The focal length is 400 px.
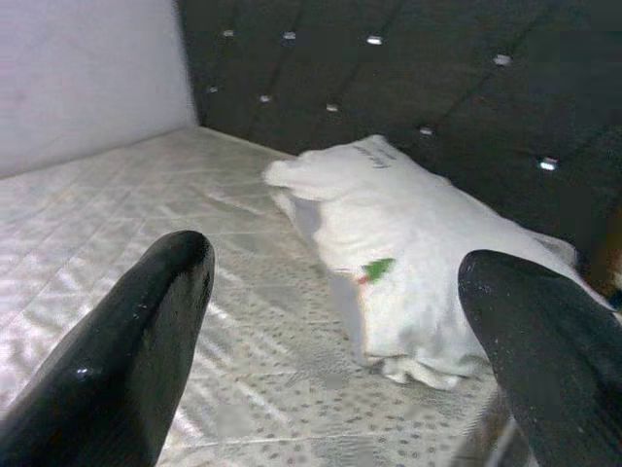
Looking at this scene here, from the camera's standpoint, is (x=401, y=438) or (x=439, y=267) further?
(x=439, y=267)

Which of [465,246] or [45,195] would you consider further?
[45,195]

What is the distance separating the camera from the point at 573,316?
2.59 inches

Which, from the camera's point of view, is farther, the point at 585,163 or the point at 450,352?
the point at 585,163

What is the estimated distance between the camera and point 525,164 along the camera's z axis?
0.812 metres

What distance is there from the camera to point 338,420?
0.487 m

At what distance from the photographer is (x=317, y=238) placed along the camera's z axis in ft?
2.239

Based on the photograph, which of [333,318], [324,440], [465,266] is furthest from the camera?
[333,318]

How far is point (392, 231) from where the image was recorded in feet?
1.962

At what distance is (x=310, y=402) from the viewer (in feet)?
1.665

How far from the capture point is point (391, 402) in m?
0.509

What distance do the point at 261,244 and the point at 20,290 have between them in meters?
0.440

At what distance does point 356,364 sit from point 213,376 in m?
0.200

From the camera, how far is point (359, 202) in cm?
67.1

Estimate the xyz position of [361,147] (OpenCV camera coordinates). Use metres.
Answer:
(0.109, -0.198, 0.871)

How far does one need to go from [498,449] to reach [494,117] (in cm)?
62.9

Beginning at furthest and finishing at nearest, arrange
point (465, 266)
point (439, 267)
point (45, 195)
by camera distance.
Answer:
point (45, 195), point (439, 267), point (465, 266)

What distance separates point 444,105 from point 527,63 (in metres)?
0.179

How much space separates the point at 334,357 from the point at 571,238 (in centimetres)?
58.7

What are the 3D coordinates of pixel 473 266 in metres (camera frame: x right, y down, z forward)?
(0.040, 0.007, 0.097)

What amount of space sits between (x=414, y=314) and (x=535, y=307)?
46.1cm

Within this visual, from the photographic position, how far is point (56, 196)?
102.0cm

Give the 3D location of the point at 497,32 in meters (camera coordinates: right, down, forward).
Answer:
(0.358, -0.394, 0.749)
